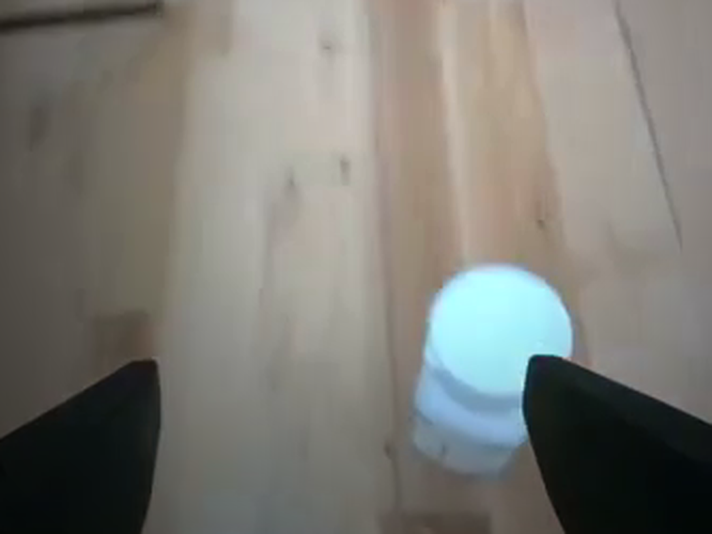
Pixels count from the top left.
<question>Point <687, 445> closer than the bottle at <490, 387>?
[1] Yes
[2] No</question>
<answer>[1] Yes</answer>
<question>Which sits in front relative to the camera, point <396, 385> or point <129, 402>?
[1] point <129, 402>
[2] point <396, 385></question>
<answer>[1] point <129, 402></answer>
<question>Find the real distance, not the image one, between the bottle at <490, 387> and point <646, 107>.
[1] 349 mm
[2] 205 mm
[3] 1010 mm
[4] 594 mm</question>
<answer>[2] 205 mm</answer>
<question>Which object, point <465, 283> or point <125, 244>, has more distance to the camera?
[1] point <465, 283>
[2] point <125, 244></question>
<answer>[2] point <125, 244></answer>
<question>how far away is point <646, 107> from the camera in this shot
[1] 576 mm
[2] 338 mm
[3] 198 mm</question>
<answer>[2] 338 mm</answer>
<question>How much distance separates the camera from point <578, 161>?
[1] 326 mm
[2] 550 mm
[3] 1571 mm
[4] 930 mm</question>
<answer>[1] 326 mm</answer>
